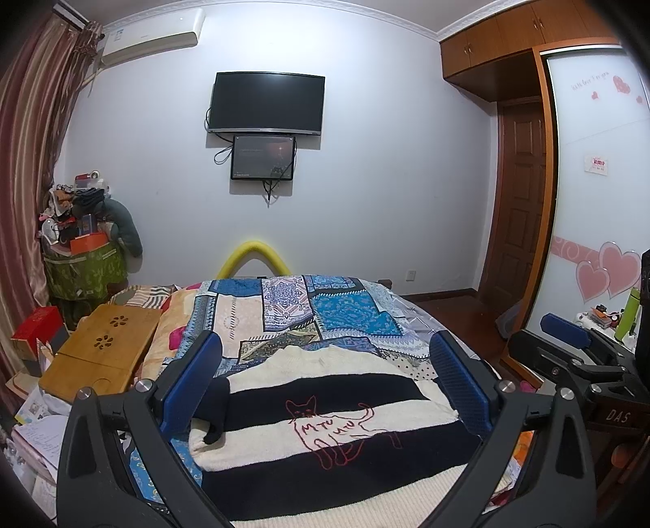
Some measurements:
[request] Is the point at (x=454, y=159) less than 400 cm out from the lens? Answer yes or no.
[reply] Yes.
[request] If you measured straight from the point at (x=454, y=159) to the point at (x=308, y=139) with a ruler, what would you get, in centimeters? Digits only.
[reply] 127.8
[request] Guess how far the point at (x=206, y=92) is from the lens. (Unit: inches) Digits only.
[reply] 49.4
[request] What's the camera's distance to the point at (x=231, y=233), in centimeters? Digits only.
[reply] 160.2
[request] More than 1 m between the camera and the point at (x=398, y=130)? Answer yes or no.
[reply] Yes.
